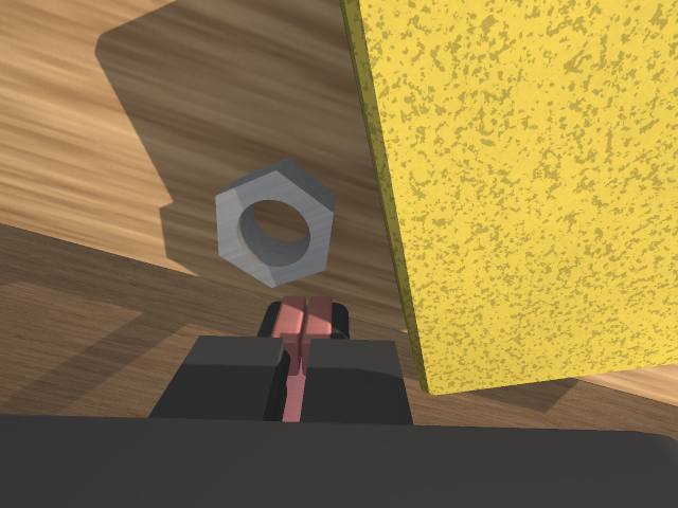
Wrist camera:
(1) What's the left/right, up/down, in/out move that gets the jaws onto the sponge at (525, 181) (centimeters)? Round it.
Solution: 4 to the right; 5 up; 3 back
(2) Up or down, going by the wrist camera, to point the end effector at point (90, 64)?
Solution: up
(3) Give me the range from the camera to point (146, 219). I need it in centimeters. Round it. Digits only.
Solution: 10
(4) Give the end-effector-frame move to point (150, 119), all three parts. I need it in centimeters. Round it.
Solution: 4 to the left; 6 up; 1 forward
(5) How far in front of the tool tip does point (90, 64) sit along the gripper's pointing direction, ignoring sideways offset (centimeters)? Round it. Digits only.
Solution: 1
(6) Lateral shift needed to align the end effector with point (90, 64) (centimeters)? Round it.
Solution: 6 to the left
